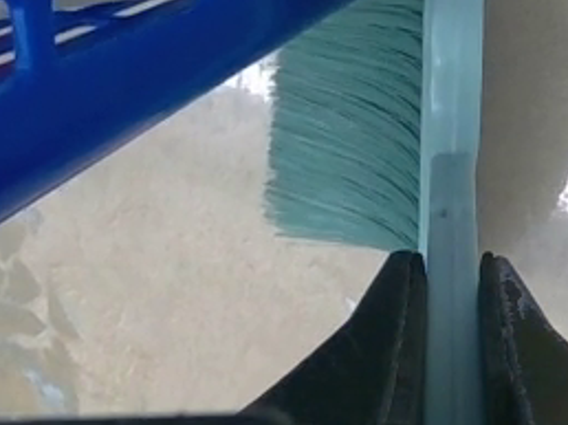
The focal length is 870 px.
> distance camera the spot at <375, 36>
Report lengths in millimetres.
Approx. 234 millimetres.
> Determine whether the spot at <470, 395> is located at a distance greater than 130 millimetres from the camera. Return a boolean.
False
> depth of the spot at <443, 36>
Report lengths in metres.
Approx. 0.150 metres.
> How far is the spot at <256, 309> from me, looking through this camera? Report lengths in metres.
Approx. 0.291 metres.
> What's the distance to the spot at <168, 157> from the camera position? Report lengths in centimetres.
Approx. 28.7 centimetres.
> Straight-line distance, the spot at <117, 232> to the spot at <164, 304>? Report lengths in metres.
Approx. 0.029 metres.
